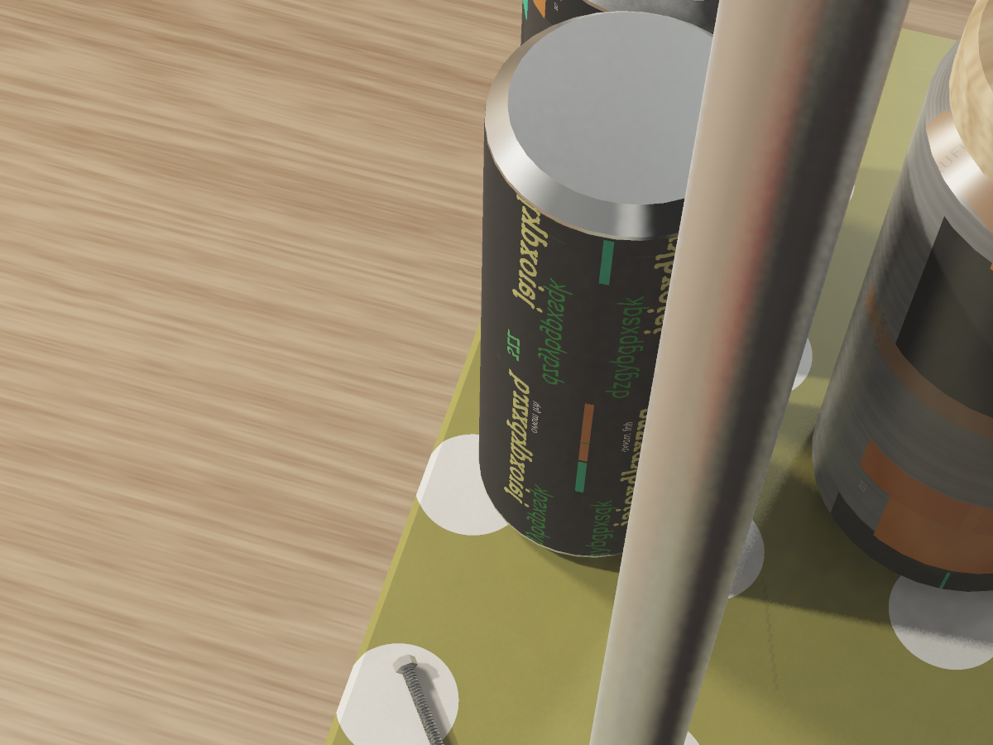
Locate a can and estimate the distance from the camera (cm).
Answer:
[580,265], 31.6 cm

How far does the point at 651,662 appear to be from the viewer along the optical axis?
28.4cm

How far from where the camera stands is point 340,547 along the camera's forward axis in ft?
3.694

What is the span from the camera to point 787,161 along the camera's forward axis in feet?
0.573

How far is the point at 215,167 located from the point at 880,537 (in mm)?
950

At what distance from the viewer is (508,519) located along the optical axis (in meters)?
0.415

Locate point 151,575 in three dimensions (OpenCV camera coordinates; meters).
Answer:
(-0.217, 0.128, 1.113)

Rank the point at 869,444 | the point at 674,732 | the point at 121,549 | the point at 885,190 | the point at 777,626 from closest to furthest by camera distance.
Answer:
1. the point at 674,732
2. the point at 869,444
3. the point at 777,626
4. the point at 885,190
5. the point at 121,549

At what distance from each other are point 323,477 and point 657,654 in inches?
34.78

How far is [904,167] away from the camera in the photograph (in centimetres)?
33.9

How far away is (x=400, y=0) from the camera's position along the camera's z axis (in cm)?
137.7

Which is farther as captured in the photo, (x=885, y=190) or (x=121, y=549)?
(x=121, y=549)

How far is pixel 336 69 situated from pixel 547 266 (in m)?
1.047

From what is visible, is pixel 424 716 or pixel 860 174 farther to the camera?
pixel 860 174

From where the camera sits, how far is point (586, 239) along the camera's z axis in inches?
12.16

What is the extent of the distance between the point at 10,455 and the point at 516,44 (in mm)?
494

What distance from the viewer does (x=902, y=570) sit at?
40.8cm

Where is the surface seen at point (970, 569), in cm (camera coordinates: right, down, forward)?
(10.7, 4.5, 39.8)
